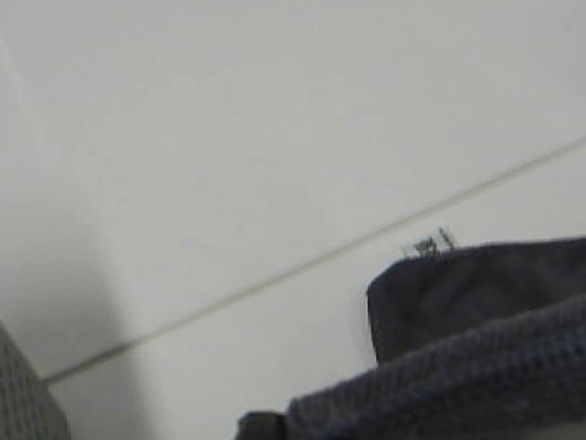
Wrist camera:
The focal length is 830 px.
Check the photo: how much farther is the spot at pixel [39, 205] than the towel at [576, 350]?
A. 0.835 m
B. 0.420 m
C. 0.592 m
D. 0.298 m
B.
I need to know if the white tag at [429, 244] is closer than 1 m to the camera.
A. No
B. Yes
B.
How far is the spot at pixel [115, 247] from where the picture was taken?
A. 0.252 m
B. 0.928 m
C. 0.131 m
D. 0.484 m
D.
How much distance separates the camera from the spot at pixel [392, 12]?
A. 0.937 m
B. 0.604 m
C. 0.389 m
B.
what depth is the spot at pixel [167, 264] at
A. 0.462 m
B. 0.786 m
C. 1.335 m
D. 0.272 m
A.
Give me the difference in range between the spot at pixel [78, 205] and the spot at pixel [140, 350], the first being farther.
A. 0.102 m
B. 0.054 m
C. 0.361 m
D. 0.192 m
A.
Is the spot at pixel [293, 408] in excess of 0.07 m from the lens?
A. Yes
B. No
A.
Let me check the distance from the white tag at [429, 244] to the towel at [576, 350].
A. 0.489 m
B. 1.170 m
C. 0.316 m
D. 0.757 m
C.
